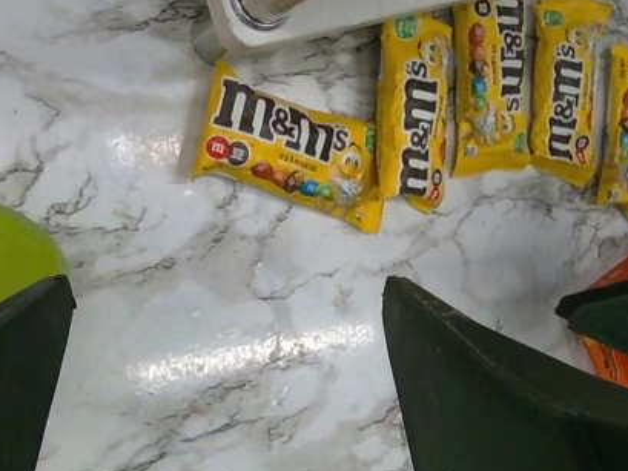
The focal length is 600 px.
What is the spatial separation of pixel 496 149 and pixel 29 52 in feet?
0.96

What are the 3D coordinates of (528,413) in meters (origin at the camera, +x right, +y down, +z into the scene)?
(0.026, 0.022, 0.078)

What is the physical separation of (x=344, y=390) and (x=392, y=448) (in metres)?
0.06

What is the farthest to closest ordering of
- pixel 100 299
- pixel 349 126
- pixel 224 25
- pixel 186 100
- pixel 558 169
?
1. pixel 558 169
2. pixel 349 126
3. pixel 186 100
4. pixel 100 299
5. pixel 224 25

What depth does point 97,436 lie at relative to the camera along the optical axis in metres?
0.29

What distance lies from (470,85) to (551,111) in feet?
0.25

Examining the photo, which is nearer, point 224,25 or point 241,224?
point 224,25

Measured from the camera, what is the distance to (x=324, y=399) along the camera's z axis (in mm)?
363

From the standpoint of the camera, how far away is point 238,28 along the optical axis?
25.9 cm

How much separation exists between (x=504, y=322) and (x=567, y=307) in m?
0.05

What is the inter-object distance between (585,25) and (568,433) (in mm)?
445

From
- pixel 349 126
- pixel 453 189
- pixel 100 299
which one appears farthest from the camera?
pixel 453 189

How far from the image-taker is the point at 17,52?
0.27 meters

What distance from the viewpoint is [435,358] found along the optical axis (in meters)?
0.11

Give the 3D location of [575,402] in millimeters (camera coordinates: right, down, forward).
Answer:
(32, 20, 77)

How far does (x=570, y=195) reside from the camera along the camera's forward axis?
46.8cm

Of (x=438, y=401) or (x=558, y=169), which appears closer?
(x=438, y=401)

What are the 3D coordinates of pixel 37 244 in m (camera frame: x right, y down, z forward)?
(-0.111, 0.004, 0.232)

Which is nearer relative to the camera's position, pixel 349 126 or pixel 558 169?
pixel 349 126

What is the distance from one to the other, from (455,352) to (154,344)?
23.5cm

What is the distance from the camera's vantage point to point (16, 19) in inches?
10.62

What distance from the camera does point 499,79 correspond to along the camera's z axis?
1.303 ft

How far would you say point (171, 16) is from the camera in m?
0.31
